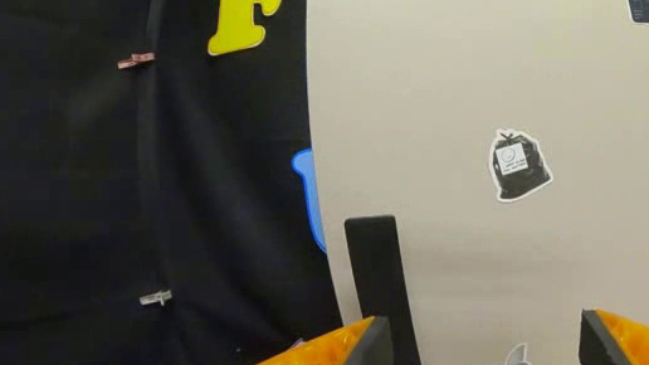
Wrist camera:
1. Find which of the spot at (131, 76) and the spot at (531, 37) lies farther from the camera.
the spot at (131, 76)
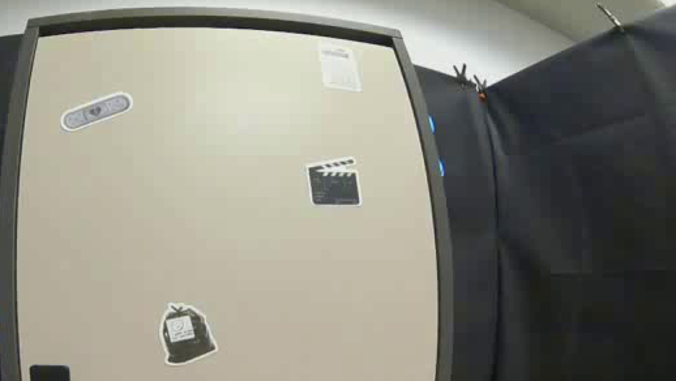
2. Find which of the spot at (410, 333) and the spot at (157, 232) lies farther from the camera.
the spot at (410, 333)
